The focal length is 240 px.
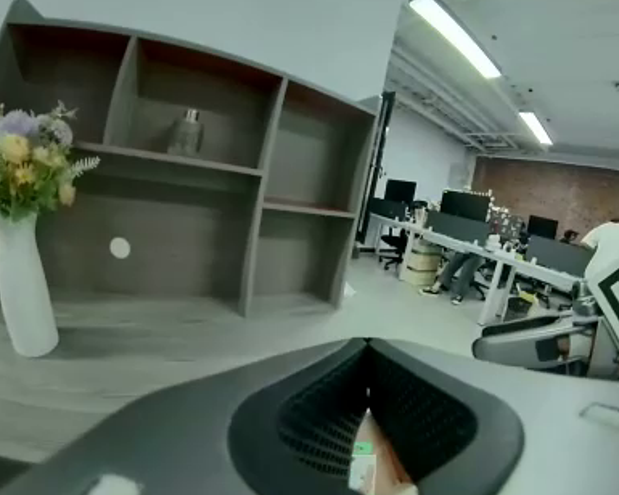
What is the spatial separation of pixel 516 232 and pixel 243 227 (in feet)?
8.77

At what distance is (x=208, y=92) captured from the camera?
0.50 metres

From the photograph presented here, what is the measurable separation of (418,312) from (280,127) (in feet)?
7.36

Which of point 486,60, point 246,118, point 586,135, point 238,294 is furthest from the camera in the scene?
point 586,135

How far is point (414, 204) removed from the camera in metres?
3.12

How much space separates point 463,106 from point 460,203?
1836 mm

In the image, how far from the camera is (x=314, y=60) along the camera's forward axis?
561 mm

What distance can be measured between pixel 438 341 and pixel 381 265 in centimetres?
191.2

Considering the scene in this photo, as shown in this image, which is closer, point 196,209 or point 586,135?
point 196,209

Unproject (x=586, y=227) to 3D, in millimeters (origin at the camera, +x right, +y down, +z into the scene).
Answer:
(4575, -201, 2457)

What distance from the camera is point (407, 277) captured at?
300.6cm

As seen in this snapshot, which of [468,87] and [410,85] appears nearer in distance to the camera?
[468,87]

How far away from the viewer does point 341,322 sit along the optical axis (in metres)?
0.62

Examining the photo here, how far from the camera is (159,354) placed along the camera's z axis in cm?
41.6

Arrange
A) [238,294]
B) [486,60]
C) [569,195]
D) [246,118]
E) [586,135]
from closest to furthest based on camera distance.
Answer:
[246,118] < [238,294] < [486,60] < [586,135] < [569,195]

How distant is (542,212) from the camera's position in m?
3.13

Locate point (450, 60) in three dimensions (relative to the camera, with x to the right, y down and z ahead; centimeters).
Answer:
(152.5, -214.7, 196.9)

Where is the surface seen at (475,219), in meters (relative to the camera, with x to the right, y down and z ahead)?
(1.683, -0.264, 2.103)

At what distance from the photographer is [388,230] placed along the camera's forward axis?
383.8cm

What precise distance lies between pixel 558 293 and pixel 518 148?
2897 millimetres

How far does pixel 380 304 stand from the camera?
2396mm

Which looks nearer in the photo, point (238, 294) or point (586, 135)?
point (238, 294)

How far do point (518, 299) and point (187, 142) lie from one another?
280.0cm
